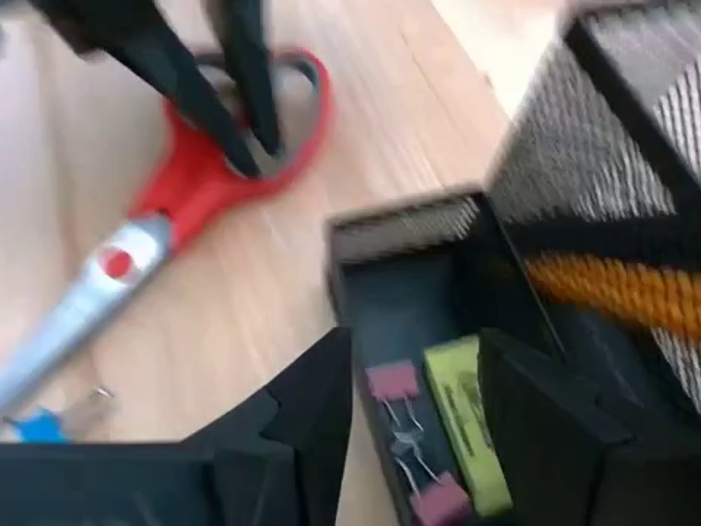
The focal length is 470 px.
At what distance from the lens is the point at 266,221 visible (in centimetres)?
18.3

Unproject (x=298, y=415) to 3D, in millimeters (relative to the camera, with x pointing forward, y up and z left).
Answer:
(65, -21, 7)

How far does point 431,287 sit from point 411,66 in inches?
4.57

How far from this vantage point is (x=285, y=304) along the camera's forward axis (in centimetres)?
16.9

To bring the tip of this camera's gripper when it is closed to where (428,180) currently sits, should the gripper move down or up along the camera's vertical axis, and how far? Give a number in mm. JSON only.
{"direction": "up", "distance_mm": 53}

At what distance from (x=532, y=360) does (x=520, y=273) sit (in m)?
0.06

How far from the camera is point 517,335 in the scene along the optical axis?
14.6 cm

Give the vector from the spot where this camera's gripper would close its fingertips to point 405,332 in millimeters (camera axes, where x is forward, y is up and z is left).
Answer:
(56, -5, -5)

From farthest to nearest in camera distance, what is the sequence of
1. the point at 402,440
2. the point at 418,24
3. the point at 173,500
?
the point at 418,24 → the point at 402,440 → the point at 173,500

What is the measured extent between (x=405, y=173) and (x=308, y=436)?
151 millimetres

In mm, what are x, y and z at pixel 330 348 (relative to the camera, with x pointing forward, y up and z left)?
(92, -17, 4)

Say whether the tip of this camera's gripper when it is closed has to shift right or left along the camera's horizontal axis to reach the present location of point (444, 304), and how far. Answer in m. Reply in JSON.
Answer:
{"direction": "right", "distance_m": 0.020}

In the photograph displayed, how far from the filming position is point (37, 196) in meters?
0.18

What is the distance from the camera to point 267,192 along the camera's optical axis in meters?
0.19

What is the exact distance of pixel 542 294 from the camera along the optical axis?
0.444ft

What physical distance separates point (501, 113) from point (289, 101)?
97mm

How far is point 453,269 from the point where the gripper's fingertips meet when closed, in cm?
7.3

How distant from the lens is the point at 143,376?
0.15m

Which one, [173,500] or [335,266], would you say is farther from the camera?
[335,266]

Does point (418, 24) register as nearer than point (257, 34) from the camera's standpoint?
No

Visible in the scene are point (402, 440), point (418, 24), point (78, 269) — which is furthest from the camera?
point (418, 24)

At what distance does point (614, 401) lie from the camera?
68mm

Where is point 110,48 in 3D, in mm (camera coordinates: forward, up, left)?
(154, 69, 77)

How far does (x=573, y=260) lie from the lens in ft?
0.40

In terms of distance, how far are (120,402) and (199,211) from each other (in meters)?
0.07

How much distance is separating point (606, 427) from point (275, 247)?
0.14 m
